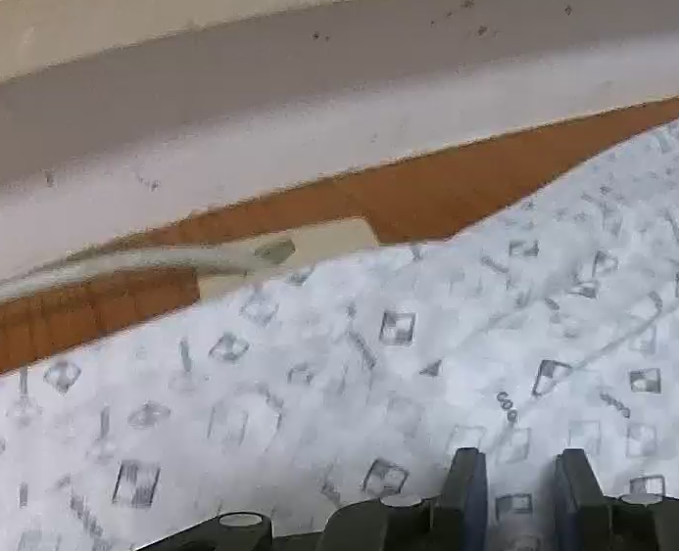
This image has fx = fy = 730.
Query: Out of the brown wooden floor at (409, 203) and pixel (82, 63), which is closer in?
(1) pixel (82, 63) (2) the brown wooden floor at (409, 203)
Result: 1
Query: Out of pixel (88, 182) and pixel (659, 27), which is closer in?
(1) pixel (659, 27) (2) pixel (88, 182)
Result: 2
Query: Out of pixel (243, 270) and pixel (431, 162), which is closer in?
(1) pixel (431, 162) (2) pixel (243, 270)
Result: 2
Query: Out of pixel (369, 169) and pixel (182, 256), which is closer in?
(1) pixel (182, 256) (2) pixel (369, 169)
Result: 1
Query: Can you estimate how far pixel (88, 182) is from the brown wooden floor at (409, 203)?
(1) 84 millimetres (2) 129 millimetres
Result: 2
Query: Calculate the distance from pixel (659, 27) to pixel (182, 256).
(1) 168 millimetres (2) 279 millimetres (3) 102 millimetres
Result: 2
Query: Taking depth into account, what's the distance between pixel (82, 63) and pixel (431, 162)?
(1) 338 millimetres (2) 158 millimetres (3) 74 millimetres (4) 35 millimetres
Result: 2
